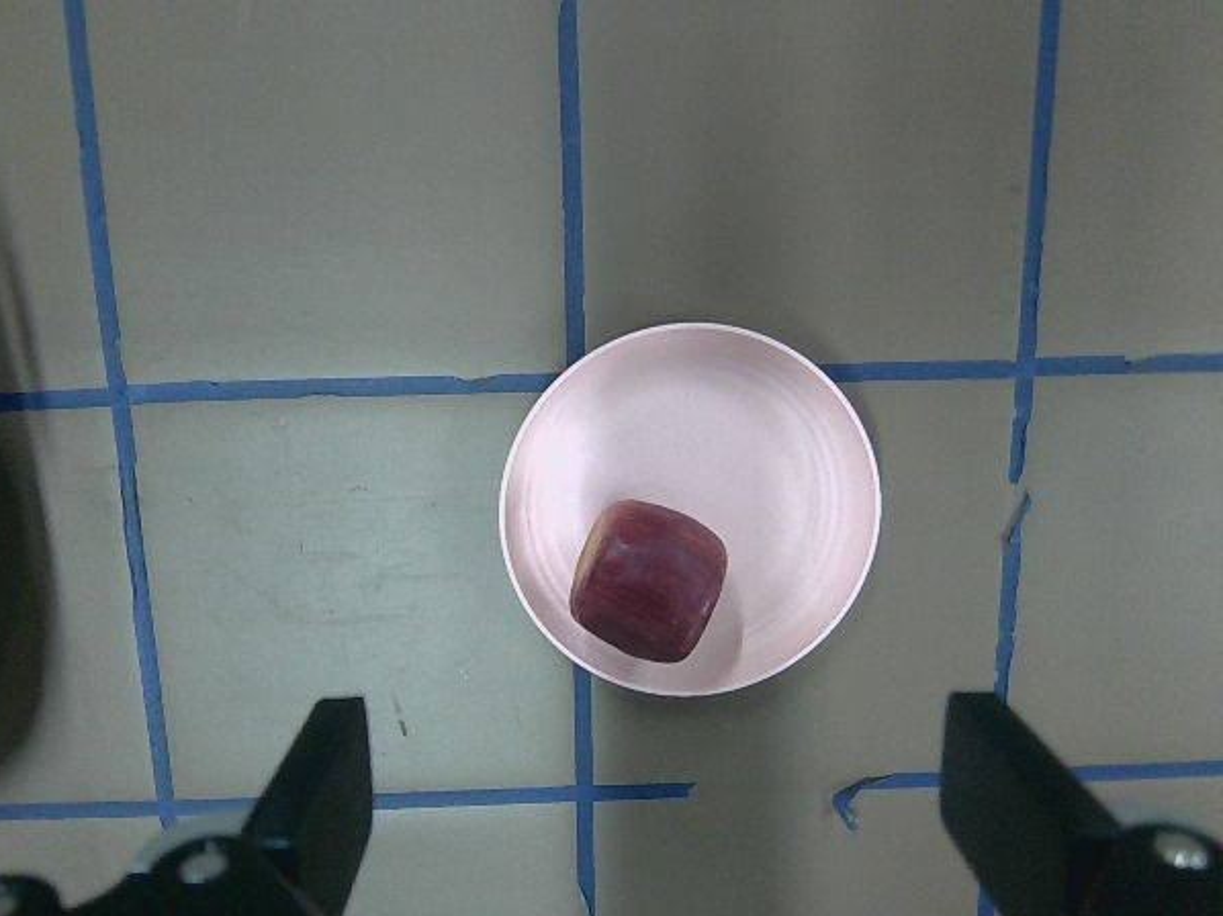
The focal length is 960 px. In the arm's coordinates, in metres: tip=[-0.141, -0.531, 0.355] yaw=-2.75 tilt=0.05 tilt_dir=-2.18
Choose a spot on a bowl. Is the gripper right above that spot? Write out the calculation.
Bowl: at (706, 420)
Spot straight below the gripper: (591, 442)
Gap right in the image ~ 0.062 m
Gap up in the image ~ 0.010 m
Image right, in the arm's axes = (cos(yaw), sin(yaw)) = (cos(-2.75), sin(-2.75)) = (-0.924, -0.382)
Image up, in the arm's axes = (-sin(yaw), cos(yaw)) = (0.382, -0.924)
Move = gap right * image right + gap up * image up = 0.062 * (-0.924, -0.382) + 0.010 * (0.382, -0.924) = (-0.053, -0.033) m
New position = tip + move = (-0.141, -0.531) + (-0.053, -0.033) = (-0.194, -0.564) m
Distance to move = sqrt((-0.053)**2 + (-0.033)**2) = 0.062 m
Lined up (within 0.02 m)? 0.062 >= 0.02, so no
